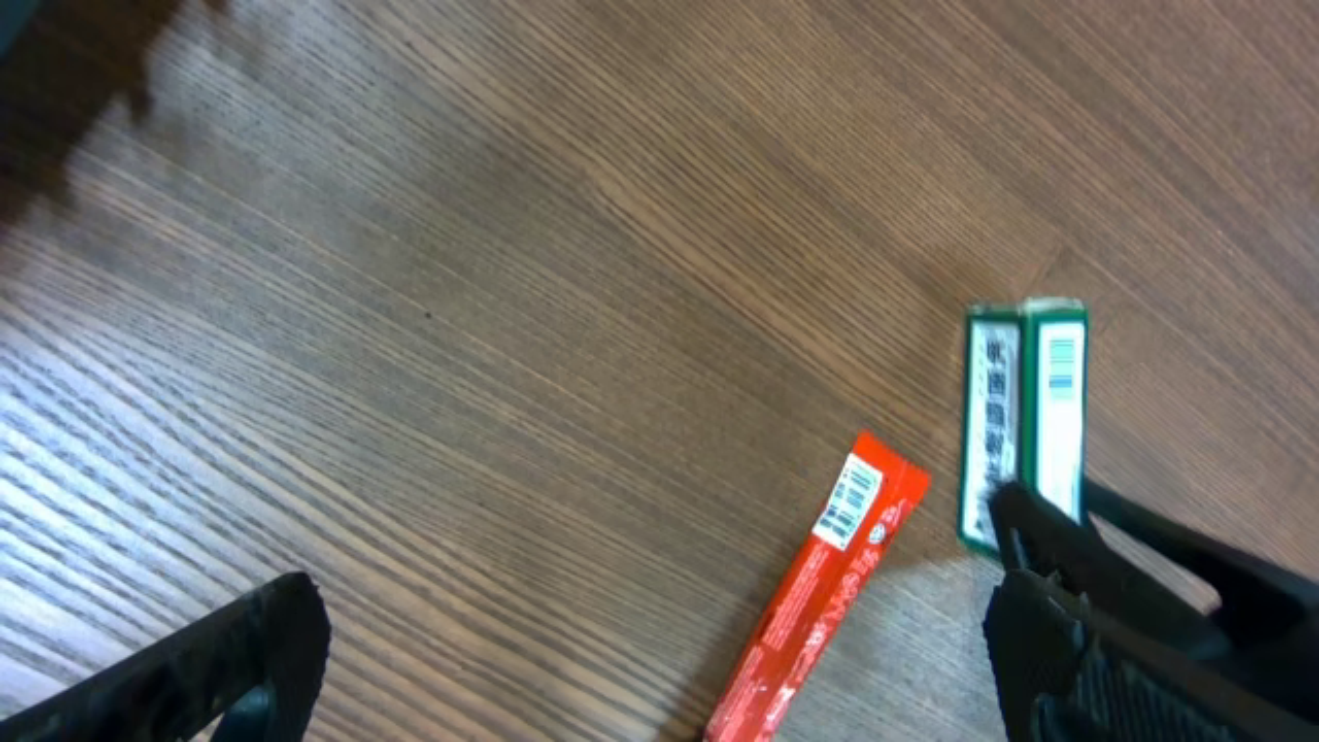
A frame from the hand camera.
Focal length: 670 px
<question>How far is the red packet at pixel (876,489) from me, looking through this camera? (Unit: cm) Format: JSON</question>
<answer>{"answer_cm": 25.0}</answer>
